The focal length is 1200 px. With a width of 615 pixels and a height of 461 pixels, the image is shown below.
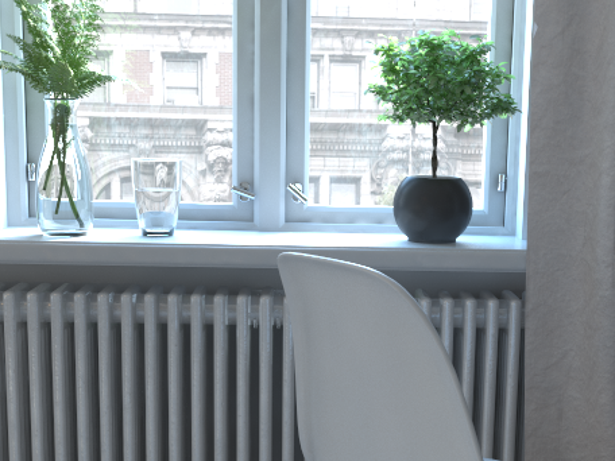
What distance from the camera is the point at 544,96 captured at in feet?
7.09

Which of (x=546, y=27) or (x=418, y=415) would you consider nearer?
(x=418, y=415)

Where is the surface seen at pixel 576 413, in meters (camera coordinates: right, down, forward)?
(0.51, 0.34, 2.22)

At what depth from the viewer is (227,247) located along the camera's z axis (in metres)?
2.21

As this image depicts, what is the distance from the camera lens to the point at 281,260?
1533 mm

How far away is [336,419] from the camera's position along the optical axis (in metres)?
1.54

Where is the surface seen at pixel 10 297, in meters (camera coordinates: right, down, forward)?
(-0.55, 0.13, 2.26)

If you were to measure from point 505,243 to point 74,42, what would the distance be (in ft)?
2.93

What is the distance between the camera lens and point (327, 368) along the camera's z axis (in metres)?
1.53

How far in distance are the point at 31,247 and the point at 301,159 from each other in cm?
58

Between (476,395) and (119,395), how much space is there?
0.72 metres

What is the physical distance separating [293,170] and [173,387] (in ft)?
1.71

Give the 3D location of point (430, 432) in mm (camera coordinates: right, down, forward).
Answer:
(147, 240, 1405)

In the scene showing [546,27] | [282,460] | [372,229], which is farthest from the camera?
[372,229]

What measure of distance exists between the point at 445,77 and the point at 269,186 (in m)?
0.47

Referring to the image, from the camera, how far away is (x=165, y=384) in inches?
95.6

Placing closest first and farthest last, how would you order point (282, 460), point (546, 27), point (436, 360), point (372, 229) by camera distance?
point (436, 360) → point (546, 27) → point (282, 460) → point (372, 229)

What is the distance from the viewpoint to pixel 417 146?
250 centimetres

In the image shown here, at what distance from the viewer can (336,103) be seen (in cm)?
250

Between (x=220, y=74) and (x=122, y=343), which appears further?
(x=220, y=74)

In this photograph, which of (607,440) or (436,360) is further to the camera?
(607,440)

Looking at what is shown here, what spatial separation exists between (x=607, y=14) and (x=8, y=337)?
124cm

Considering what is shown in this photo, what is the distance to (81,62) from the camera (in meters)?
2.29
